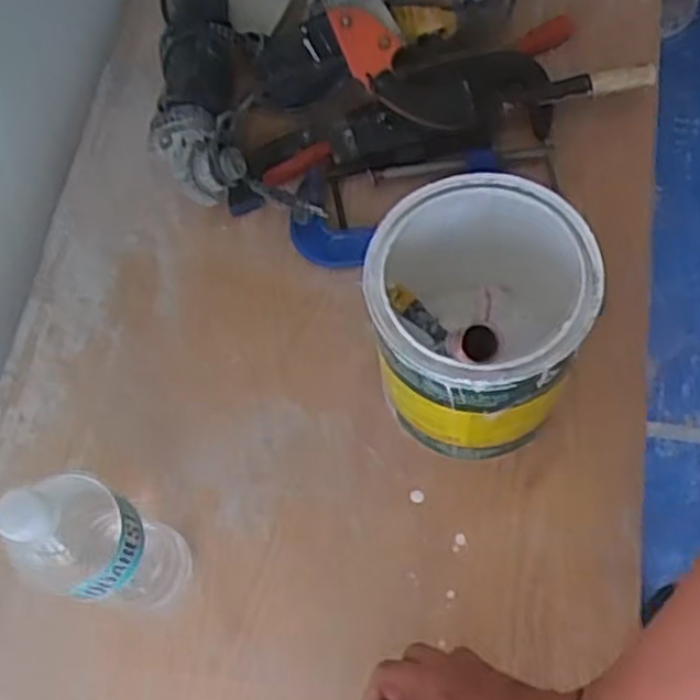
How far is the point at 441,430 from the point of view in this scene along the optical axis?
696mm

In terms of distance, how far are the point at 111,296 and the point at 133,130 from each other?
0.584 ft

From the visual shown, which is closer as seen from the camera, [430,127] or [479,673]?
[479,673]

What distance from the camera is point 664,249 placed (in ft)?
4.819

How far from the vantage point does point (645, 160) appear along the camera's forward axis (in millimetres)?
866

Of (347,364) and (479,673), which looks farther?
(347,364)

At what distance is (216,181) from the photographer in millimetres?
805

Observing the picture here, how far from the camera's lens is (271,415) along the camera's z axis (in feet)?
2.563

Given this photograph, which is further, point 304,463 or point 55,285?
point 55,285

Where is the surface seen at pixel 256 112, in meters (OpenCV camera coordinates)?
(-0.093, -0.236, 0.838)

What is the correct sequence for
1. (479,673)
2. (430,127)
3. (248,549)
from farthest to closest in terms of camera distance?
(430,127)
(248,549)
(479,673)

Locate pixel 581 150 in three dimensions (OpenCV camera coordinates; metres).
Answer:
(0.238, -0.205, 0.859)

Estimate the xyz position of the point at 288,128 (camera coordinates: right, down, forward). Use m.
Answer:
(-0.063, -0.228, 0.867)

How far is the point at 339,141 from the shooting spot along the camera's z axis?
0.832 metres

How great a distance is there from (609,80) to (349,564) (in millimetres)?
527

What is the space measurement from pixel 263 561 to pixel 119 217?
15.15 inches

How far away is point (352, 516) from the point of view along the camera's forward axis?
0.740m

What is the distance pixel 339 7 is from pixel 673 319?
88.2 cm

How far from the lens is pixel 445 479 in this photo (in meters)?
0.742

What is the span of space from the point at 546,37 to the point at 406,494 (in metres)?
0.493

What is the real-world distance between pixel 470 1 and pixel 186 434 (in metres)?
0.516

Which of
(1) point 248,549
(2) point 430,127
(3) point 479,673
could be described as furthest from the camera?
(2) point 430,127

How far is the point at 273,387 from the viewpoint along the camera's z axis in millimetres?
791
